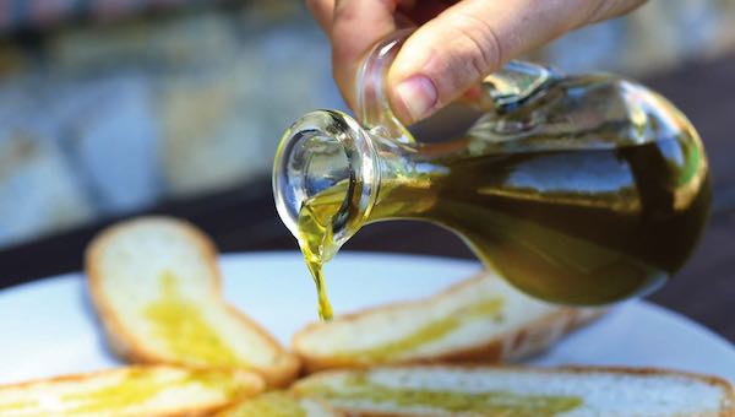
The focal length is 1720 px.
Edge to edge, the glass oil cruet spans 6 cm.
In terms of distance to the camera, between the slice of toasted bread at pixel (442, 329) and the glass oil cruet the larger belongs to the slice of toasted bread.
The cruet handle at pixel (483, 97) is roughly 3 cm across.
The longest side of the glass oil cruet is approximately 12 cm.
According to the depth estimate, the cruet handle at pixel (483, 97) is 52 cm from the camera.
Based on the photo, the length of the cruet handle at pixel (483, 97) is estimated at 6 cm.
